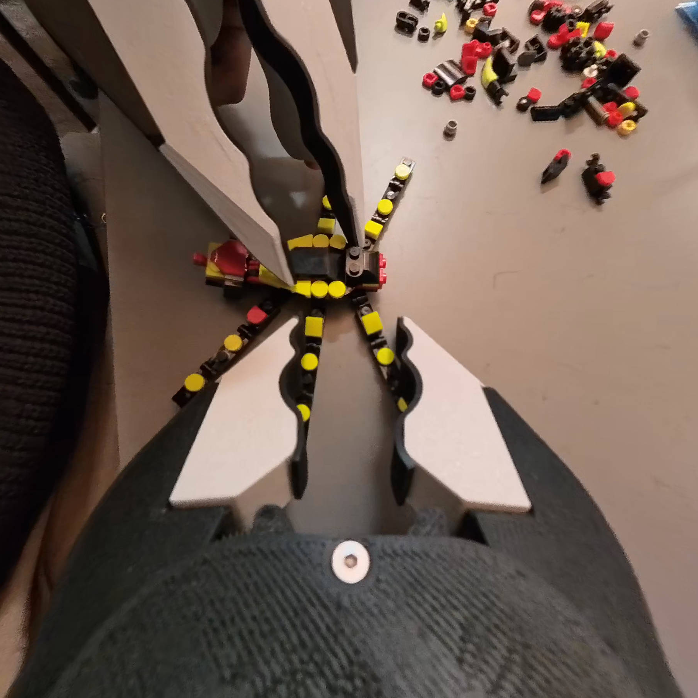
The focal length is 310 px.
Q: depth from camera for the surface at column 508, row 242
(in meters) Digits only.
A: 0.173
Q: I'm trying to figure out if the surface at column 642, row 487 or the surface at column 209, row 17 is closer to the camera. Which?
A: surface at column 209, row 17
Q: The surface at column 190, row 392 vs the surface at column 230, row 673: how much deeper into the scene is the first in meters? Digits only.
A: 0.104
